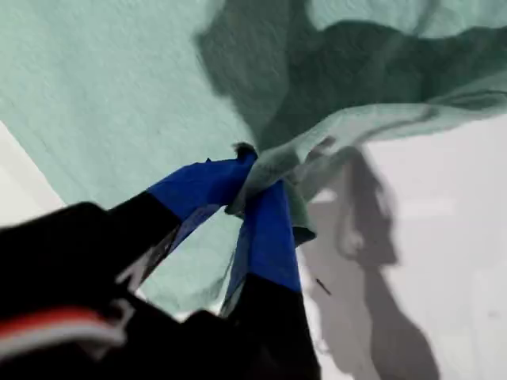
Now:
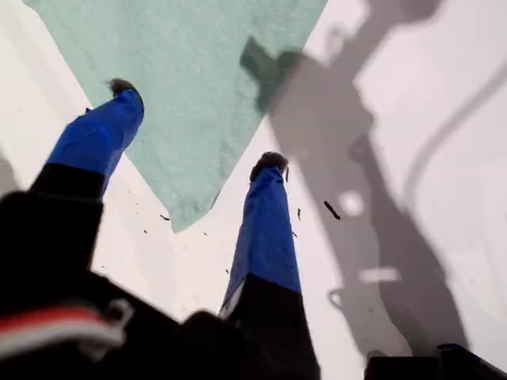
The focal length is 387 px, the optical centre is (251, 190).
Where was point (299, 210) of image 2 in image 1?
hidden
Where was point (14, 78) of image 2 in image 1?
out of view
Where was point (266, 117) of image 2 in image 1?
hidden
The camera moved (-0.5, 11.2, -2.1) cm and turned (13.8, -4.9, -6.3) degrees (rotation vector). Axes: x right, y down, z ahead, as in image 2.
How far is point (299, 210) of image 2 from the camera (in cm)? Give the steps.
Same point in image 1: hidden, so can't triangulate
Estimated depth ≈ 28.6 cm
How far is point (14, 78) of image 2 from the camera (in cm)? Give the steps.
Same point in image 1: out of view, so can't triangulate
Estimated depth ≈ 38.7 cm
